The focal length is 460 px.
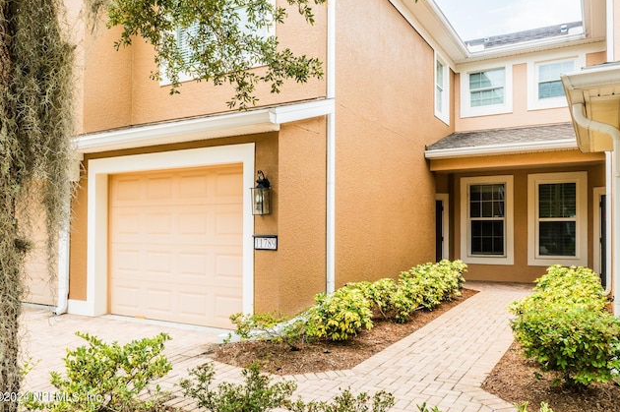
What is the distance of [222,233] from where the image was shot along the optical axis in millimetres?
6744

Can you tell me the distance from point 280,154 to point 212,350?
2595mm

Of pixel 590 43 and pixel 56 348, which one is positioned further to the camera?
pixel 590 43

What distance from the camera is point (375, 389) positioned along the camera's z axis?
4.34m

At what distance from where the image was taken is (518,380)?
4460 millimetres

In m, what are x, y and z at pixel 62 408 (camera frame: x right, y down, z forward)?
(-1.56, 1.27, 2.91)

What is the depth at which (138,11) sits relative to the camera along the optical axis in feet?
13.3

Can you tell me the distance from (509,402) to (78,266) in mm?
6812

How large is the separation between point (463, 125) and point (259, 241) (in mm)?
8655

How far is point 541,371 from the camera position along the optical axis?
4.05 meters

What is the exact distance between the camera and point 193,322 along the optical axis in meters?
6.96

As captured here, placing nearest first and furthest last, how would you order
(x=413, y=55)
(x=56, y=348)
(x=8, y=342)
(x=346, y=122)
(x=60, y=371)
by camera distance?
1. (x=8, y=342)
2. (x=60, y=371)
3. (x=56, y=348)
4. (x=346, y=122)
5. (x=413, y=55)

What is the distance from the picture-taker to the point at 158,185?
7.37 meters

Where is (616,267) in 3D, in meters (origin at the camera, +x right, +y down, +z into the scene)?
(3.14, 0.63, 4.76)

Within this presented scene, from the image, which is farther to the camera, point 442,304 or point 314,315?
point 442,304

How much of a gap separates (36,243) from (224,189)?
3.96 meters

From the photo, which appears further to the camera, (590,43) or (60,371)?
(590,43)

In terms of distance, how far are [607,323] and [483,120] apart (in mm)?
9384

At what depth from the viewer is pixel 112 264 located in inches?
308

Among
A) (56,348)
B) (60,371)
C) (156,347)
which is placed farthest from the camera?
(56,348)

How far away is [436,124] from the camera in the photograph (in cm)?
1152

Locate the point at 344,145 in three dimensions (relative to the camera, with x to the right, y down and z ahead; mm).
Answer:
(562, -983, 7472)

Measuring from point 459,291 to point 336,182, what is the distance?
4.08 metres
